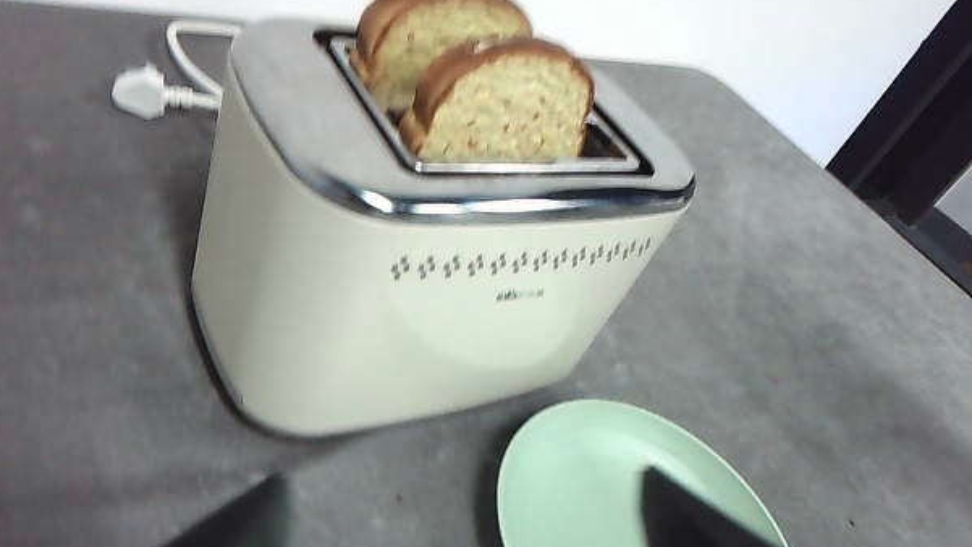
how far forward along the gripper's pointing direction is the bread at pixel (x=502, y=97) relative to the finger tips
Roughly is fine. 10 in more.
If you want to line up with the bread at pixel (x=502, y=97), is it a left or a right move? right
What's the vertical misalignment between the gripper heading and the bread at pixel (x=502, y=97), seen in the wrist cam? Roughly is fine. A correction of 2 in up.
